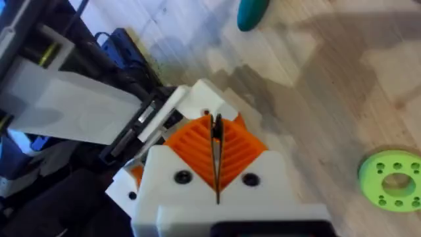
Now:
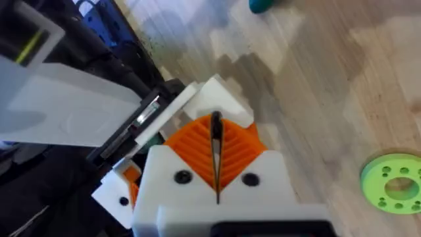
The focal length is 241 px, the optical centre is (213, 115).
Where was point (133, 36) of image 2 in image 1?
[142, 60]
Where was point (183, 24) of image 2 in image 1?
[183, 46]
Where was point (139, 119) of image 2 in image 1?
[140, 119]
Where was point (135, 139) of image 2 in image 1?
[139, 138]
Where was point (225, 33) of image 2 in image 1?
[220, 50]
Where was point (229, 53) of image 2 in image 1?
[225, 67]
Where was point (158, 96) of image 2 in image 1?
[155, 98]
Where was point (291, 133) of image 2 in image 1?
[288, 137]
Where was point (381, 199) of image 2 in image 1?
[381, 197]
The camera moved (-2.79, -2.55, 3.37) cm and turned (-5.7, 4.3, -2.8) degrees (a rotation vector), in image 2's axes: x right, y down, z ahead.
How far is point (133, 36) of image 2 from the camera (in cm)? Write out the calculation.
Same point in image 1: (142, 60)
Lens distortion: small
Without the rotation = (142, 60) rotated by (5.7, -4.3, 2.8) degrees = (123, 28)
Shift in x = 123 − 133 = -10 px
Pixels from centre = 123 − 213 = -90 px
Depth = (focal length × move right − pixels from centre × move ahead) / shift = (241 × (-2.79) − (-90) × 3.37) / (-10) = (-672.39 − (-303.3)) / (-10) = -369.09 / (-10) = 36.9 cm
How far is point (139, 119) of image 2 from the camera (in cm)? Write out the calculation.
Same point in image 1: (140, 119)
Lens distortion: small
Without the rotation = (140, 119) rotated by (5.7, -4.3, 2.8) degrees = (120, 91)
Shift in y = 91 − 119 = -28 px
Pixels from centre = 91 − 115 = -24 px
Depth = (focal length × move down − pixels from centre × move ahead) / shift = (241 × (-2.55) − (-24) × 3.37) / (-28) = (-614.55 − (-80.88)) / (-28) = -533.67 / (-28) = 19.1 cm
